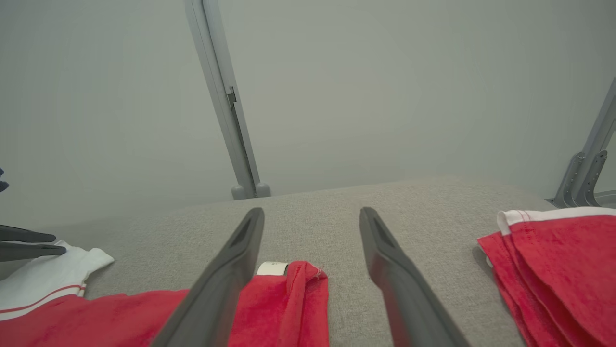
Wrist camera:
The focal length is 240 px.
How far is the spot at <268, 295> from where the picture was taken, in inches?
7.4 inches.
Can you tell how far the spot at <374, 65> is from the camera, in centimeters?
55.6 centimeters.
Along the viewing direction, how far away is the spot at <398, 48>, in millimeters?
540 millimeters.
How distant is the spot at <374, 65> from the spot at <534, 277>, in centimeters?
52.9 centimeters.
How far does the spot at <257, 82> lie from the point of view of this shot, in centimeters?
56.6 centimeters.
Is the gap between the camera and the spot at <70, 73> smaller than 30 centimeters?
No.
